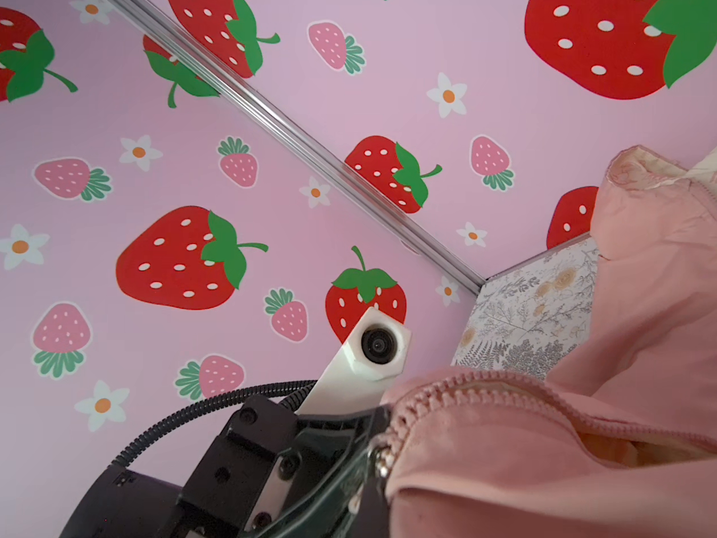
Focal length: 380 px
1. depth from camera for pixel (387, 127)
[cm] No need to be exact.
Approximately 68 centimetres
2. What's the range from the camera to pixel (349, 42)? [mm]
Approximately 596 millimetres
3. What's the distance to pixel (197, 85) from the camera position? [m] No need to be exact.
Approximately 0.78 metres
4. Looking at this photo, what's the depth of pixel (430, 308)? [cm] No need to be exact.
Approximately 81 centimetres
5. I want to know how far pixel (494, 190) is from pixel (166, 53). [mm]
Approximately 661 millimetres
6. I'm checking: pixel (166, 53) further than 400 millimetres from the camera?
Yep
